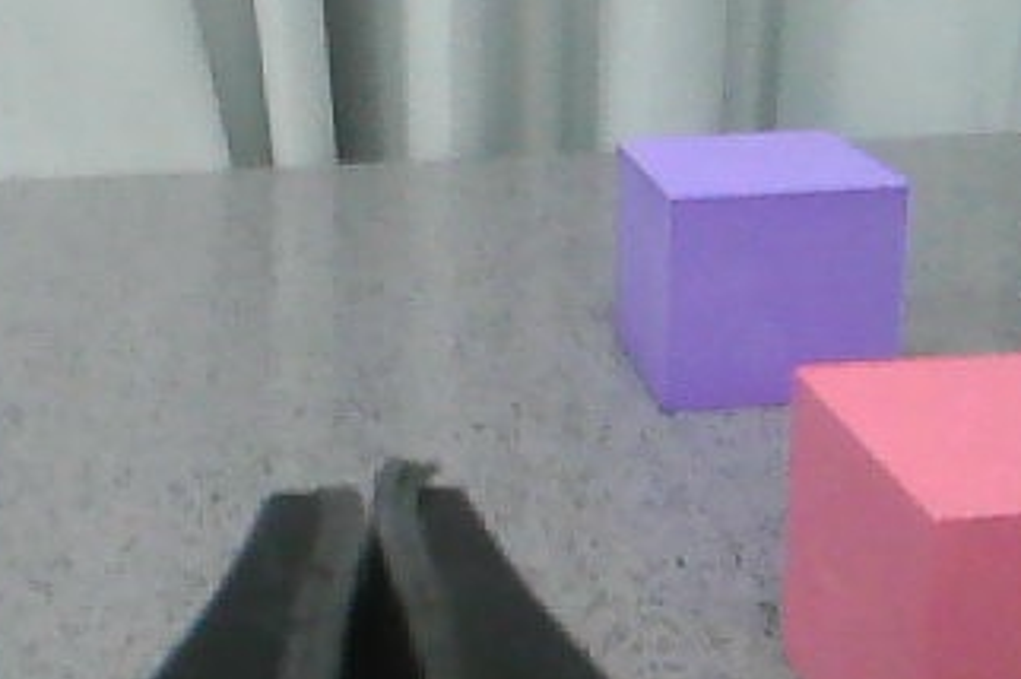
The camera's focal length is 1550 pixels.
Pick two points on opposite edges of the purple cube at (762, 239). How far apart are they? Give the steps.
Physical size ≈ 7.6 cm
Edge pixels: (762, 134), (762, 404)
Apparent size = 404 - 134 = 270 px
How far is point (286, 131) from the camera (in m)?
0.652
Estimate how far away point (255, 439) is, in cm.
40.0
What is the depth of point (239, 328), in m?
0.476
